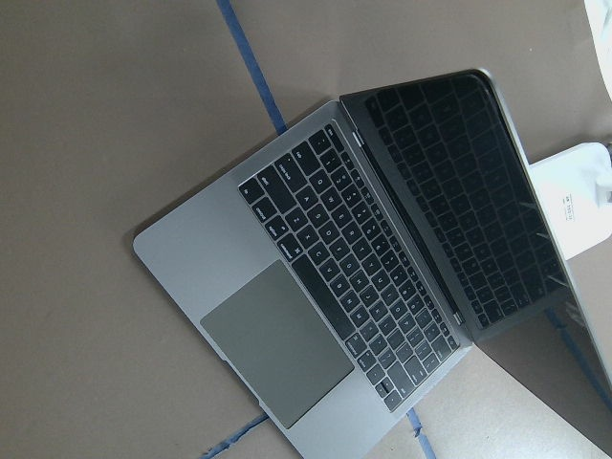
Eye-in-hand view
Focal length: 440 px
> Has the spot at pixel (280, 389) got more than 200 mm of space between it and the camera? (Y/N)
Y.
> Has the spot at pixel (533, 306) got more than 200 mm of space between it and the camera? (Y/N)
Y.
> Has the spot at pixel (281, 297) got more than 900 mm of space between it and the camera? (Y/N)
N.
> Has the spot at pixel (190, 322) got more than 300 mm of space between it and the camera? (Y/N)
Y.
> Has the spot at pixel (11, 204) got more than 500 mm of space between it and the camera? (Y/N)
N.
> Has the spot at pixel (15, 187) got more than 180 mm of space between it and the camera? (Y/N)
Y.
